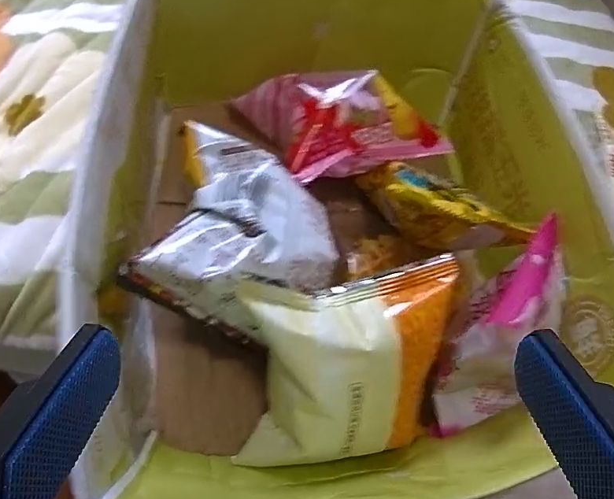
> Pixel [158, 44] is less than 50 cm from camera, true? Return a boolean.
True
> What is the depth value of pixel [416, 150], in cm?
That's 34.5 cm.
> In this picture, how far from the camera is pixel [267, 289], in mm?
Maybe 244 mm.
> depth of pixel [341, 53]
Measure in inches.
Looks like 15.0 in.
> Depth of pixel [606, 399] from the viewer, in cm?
About 8.1 cm from the camera.
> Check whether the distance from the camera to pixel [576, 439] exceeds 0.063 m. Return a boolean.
True
